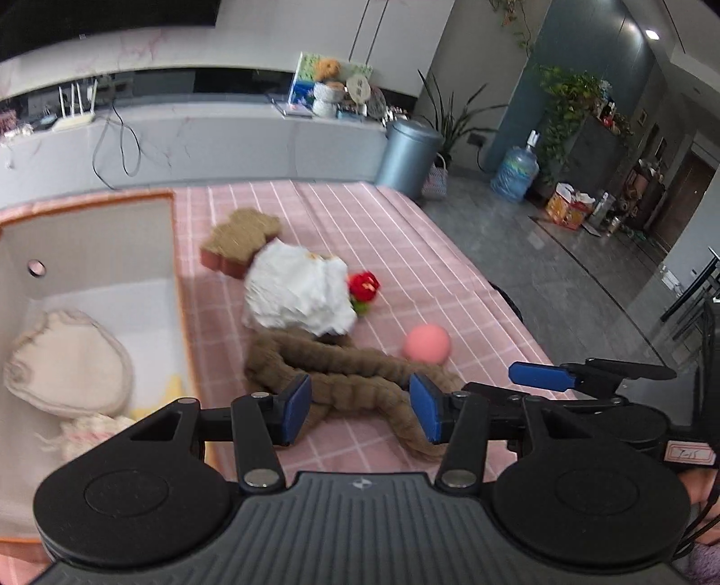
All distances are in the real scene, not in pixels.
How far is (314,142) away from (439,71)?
960 millimetres

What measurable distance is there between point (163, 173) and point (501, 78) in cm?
215.0

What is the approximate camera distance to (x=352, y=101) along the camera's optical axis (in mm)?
1490

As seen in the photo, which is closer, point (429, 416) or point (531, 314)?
point (429, 416)

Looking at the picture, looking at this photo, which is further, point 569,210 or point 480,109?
point 569,210

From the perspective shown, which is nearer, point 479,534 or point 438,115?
point 479,534

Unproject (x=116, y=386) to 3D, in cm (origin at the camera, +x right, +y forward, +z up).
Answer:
(-22.8, 24.5, -7.9)

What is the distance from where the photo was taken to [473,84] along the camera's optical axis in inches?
69.86

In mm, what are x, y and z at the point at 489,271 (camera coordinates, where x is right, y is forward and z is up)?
(575, 1435, 136)

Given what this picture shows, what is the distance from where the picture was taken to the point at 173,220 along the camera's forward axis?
259mm

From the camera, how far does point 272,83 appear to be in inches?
53.74

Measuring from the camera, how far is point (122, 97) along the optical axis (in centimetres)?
103.1

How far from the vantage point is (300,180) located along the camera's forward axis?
1.564 metres

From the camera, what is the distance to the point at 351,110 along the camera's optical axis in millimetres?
1509

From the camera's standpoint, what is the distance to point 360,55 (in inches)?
55.34

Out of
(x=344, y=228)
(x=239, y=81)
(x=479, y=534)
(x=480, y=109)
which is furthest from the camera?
(x=480, y=109)

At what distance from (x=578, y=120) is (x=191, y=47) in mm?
2640

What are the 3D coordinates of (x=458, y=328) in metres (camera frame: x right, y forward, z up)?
(0.131, 0.439, -0.036)

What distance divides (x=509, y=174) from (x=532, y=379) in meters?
2.491

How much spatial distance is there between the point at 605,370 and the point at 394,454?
7.75 inches

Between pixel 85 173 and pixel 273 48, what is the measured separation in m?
1.031

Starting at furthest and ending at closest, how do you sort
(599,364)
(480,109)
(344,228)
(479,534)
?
(480,109) → (344,228) → (599,364) → (479,534)

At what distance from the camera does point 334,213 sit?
0.565 meters
